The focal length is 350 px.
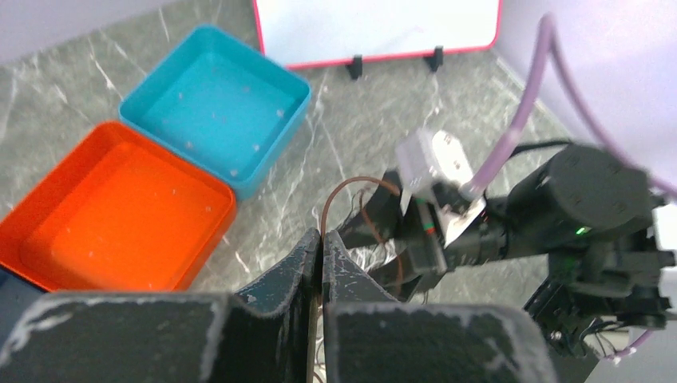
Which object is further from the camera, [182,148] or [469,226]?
[182,148]

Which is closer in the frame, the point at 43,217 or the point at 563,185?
the point at 563,185

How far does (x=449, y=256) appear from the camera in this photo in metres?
0.251

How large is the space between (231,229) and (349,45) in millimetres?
332

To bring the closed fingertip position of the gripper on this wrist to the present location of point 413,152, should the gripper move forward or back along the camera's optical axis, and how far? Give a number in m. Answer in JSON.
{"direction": "forward", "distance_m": 0.073}

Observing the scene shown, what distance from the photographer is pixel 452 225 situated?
24.9 centimetres

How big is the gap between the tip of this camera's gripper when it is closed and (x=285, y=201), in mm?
335

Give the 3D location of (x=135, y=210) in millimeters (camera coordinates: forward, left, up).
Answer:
(428, 253, -21)

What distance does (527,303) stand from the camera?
0.517m

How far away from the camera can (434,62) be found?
597 mm

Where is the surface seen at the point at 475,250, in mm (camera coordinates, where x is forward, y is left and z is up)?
(275, -110, -46)

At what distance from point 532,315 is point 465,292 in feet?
0.355

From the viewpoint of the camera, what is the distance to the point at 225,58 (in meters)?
0.522

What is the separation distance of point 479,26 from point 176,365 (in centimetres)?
69.0

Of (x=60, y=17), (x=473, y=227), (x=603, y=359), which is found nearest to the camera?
(x=473, y=227)

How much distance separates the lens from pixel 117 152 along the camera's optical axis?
44.4cm

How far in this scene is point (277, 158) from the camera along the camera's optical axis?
1.612ft

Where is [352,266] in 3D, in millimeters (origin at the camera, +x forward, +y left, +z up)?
(99, -4, -21)

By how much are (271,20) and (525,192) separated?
16.58 inches

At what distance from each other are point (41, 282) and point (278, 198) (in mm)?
266

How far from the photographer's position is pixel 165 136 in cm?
46.5

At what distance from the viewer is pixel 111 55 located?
1.599 ft

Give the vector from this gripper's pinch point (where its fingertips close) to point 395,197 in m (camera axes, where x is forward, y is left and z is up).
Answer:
(0.131, -0.053, 0.014)

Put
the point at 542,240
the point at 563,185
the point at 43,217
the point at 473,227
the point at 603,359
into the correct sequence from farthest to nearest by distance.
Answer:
the point at 603,359
the point at 43,217
the point at 473,227
the point at 542,240
the point at 563,185

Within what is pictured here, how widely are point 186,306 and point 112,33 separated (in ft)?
2.010

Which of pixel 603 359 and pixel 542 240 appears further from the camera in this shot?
pixel 603 359

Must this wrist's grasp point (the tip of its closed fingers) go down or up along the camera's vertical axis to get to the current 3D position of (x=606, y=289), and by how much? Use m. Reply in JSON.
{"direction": "down", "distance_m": 0.059}
